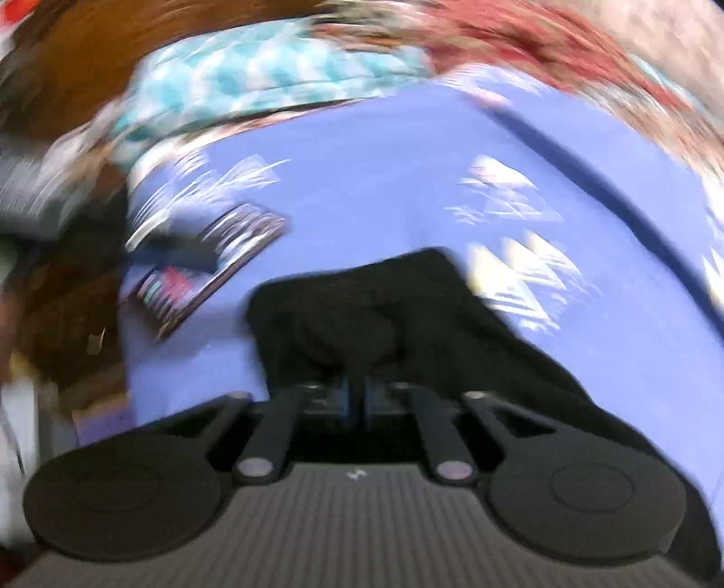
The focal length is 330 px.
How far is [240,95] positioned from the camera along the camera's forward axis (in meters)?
0.445

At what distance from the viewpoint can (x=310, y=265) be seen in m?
0.272

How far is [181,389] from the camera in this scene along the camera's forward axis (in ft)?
0.660

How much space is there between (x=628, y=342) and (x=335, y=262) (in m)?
0.272

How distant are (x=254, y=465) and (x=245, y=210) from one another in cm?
29.5

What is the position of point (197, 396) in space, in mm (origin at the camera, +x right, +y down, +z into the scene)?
(-103, 69, 198)

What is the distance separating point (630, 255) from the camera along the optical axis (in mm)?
295

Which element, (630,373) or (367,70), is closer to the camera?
(630,373)

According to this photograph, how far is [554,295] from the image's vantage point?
25.0 cm

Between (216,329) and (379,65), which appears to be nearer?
(216,329)

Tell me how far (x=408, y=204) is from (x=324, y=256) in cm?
10.5

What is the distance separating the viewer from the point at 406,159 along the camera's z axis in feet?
1.239

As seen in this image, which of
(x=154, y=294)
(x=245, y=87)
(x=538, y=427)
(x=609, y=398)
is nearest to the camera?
(x=538, y=427)

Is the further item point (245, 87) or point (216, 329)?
point (245, 87)

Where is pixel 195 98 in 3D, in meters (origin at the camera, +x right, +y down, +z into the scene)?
(-0.258, -0.312, 0.437)

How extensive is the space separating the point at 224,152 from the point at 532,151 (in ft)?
1.449

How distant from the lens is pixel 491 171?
1.226 ft

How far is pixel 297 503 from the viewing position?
0.154ft

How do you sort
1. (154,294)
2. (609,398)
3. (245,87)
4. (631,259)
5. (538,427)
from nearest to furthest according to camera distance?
(538,427)
(609,398)
(154,294)
(631,259)
(245,87)

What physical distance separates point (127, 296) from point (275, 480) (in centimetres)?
27.0

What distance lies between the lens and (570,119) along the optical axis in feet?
1.409

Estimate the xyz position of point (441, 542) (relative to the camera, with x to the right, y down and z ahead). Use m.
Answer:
(0.013, 0.036, 0.038)

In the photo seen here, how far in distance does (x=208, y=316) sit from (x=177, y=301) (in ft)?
0.103
